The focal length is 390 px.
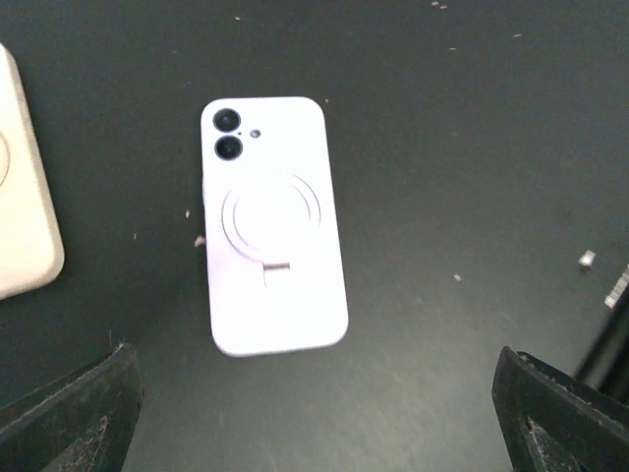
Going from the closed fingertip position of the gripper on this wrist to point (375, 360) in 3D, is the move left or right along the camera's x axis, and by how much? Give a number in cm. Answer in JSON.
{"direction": "right", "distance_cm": 3.5}

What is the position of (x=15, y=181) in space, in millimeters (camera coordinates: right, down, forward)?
(-163, -31, 207)

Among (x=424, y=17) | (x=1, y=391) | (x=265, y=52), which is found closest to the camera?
(x=1, y=391)

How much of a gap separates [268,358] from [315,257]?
63 mm

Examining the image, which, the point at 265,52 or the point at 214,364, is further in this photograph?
the point at 265,52

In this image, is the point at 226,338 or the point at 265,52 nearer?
the point at 226,338

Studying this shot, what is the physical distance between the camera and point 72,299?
0.684 ft

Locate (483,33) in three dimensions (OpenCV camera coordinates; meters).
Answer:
(0.125, -0.153, 0.285)

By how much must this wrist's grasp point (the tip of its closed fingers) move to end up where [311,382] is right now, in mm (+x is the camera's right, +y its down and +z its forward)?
(-3, 48, 122)

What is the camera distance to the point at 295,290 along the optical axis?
0.218m

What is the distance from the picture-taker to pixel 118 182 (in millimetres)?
225

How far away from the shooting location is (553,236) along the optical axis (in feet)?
0.850

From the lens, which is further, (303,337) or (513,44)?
(513,44)

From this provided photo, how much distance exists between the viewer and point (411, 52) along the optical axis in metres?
0.272

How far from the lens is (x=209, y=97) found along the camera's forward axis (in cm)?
24.3

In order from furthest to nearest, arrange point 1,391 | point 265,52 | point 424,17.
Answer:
1. point 424,17
2. point 265,52
3. point 1,391

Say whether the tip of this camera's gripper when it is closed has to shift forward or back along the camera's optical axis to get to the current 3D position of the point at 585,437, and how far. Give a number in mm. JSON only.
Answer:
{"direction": "back", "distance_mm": 32}

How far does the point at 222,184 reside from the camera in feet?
0.730

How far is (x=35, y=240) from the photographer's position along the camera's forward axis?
0.202 meters

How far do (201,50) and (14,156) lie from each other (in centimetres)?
12.6

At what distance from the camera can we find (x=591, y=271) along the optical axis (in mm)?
258

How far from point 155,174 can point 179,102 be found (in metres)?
0.049

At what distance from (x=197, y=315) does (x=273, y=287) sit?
1.81 inches

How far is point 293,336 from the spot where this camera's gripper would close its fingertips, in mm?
121

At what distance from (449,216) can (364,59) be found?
123 mm

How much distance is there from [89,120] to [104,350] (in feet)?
0.443

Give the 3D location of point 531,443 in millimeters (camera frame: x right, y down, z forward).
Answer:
(46, 44, 81)
